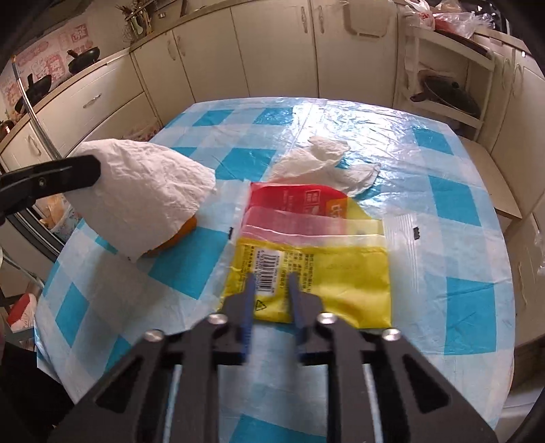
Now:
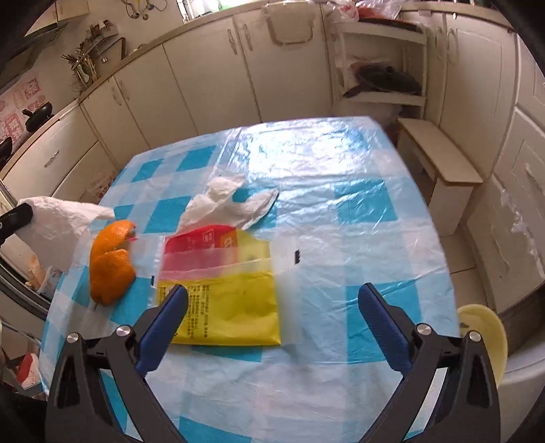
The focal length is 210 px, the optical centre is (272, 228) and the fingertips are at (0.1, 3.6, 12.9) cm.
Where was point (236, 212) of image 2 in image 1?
[339, 177]
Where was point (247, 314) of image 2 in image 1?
[357, 291]
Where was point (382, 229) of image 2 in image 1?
[470, 231]
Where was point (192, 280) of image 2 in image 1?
[293, 246]
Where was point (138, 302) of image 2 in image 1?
[201, 258]
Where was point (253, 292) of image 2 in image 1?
[366, 268]
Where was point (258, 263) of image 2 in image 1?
[373, 238]
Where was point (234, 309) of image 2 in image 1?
[342, 285]
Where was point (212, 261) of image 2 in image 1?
[318, 225]
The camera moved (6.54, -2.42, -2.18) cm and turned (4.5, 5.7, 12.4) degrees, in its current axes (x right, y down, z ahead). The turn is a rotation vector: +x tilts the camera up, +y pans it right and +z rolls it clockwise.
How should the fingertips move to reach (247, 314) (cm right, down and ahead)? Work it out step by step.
In image 1: (357, 291)
Lens distortion: too large to triangulate
Depth ≈ 13.4 cm
Right of the camera ≈ -1.7 cm
Down from the camera ≈ 5.8 cm
Offset = (right, down, depth) - fingertips = (-1.7, 5.8, 13.4) - (0.1, 3.6, 12.9) = (-1.8, 2.2, 0.5) cm
If I closed now, would that point be between the fingertips? no
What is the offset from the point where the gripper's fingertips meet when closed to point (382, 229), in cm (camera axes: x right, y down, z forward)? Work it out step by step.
In image 1: (470, 231)
Lens distortion: too large to triangulate
Depth ≈ 16.0 cm
Right of the camera ≈ 9.3 cm
Down from the camera ≈ 0.1 cm
Offset = (right, down, depth) - fingertips = (9.3, 0.1, 16.0) - (0.1, 3.6, 12.9) = (9.2, -3.5, 3.1) cm
If I closed now, would that point be between the fingertips? no
